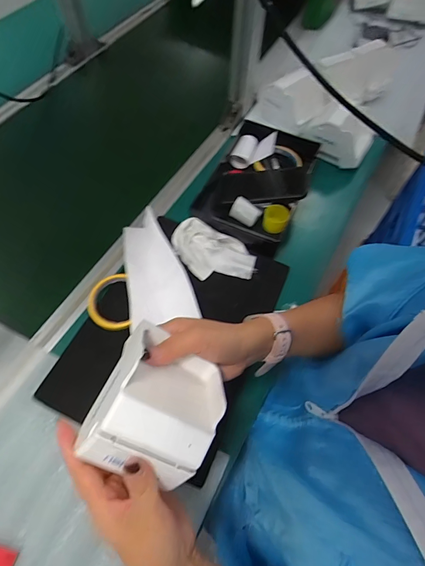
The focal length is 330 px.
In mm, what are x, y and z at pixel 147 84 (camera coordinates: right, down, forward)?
(-215, -659, 1107)

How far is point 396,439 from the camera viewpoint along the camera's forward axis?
0.782ft

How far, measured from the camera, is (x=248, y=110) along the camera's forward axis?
72.7cm

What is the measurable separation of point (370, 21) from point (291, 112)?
0.606 metres

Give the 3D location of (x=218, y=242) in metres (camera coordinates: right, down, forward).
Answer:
(0.010, -0.068, 0.560)

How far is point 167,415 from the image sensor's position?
0.260m

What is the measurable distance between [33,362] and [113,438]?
0.290 m

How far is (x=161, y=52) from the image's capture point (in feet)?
3.239

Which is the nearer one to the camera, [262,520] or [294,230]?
[262,520]

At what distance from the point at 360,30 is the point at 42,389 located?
1.257 meters

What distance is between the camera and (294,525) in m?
0.298

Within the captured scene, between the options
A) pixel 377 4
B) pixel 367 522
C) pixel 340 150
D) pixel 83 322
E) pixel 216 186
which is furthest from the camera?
pixel 377 4

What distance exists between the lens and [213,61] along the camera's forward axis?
0.943 meters

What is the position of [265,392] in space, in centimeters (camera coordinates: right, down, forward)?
(7.8, 15.9, 48.7)

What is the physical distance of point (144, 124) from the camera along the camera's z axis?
1.232m

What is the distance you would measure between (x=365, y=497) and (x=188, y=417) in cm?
14.3

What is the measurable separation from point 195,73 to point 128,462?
3.605 feet

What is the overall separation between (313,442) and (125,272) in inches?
14.29

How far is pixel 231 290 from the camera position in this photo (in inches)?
21.80

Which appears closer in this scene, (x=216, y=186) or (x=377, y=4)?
(x=216, y=186)

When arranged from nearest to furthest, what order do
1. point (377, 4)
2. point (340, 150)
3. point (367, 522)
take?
point (367, 522) < point (340, 150) < point (377, 4)

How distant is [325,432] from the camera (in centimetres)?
30.5

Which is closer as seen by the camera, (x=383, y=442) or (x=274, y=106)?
(x=383, y=442)
